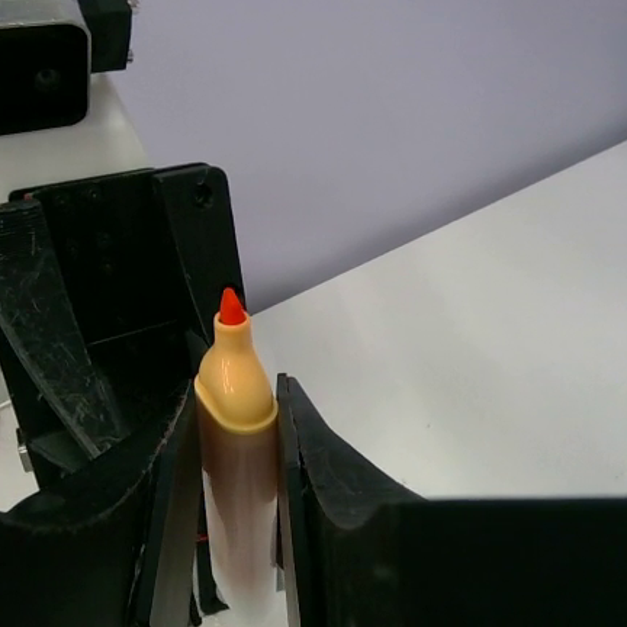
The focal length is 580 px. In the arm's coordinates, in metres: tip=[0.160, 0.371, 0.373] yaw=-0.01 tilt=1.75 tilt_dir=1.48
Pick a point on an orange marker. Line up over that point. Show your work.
Orange marker: at (237, 407)
Where the gripper would land: below the picture
Gap right in the picture ~ 0.007 m
Gap up in the picture ~ -0.021 m (measured in the arm's xy plane; from this camera angle, the point appears above the landing spot)
Picture right, in the arm's axes = (cos(yaw), sin(yaw)) = (cos(-0.01), sin(-0.01)) = (1.000, -0.010)
Picture up, in the arm's axes = (-sin(yaw), cos(yaw)) = (0.010, 1.000)
Move = gap right * picture right + gap up * picture up = 0.007 * (1.000, -0.010) + (-0.021) * (0.010, 1.000) = (0.007, -0.021) m
Target = tip + move = (0.160, 0.371) + (0.007, -0.021) = (0.167, 0.350) m
Distance to move = sqrt(0.007**2 + (-0.021)**2) = 0.022 m
Lined up already (within 0.02 m)? 0.022 >= 0.02, so no
